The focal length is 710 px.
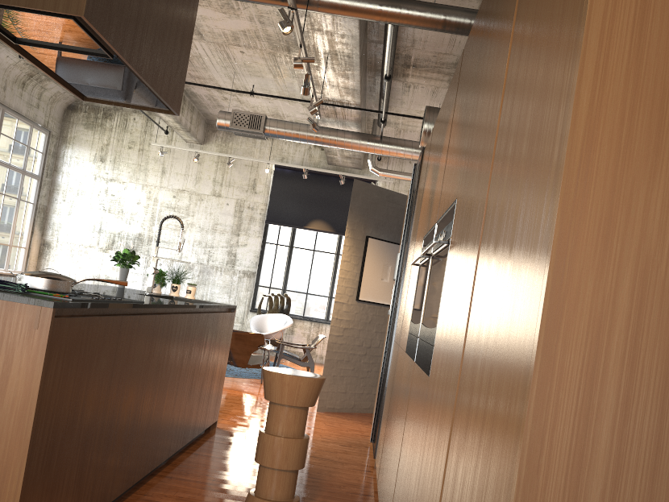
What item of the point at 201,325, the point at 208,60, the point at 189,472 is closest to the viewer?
the point at 189,472

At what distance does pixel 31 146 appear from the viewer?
16.3 metres

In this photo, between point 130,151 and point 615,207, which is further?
point 130,151

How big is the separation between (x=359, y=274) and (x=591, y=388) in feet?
27.5

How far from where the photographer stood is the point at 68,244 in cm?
1713

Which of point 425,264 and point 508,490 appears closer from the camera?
point 508,490

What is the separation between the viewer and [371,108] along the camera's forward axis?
1386cm

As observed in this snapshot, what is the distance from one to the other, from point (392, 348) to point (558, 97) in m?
5.28

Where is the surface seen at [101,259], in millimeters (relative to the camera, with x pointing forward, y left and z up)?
(17074, 5496, -216)

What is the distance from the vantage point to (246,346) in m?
11.3

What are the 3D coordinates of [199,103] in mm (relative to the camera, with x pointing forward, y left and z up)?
(15759, 2928, 3197)

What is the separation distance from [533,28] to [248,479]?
440 centimetres

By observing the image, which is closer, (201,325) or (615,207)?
(615,207)

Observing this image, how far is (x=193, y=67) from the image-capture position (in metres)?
13.2

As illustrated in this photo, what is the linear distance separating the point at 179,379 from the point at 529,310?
4.38 metres

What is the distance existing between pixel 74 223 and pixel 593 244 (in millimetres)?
17188

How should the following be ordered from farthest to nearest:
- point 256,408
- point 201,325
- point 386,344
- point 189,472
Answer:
point 256,408
point 386,344
point 201,325
point 189,472

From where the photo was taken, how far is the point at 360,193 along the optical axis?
9635mm

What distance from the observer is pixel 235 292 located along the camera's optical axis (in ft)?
55.4

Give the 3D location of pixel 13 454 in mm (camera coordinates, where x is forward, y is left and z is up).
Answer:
(2999, 1344, -854)

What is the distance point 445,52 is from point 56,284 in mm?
8061

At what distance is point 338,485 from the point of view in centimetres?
568

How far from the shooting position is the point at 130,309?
4205 millimetres
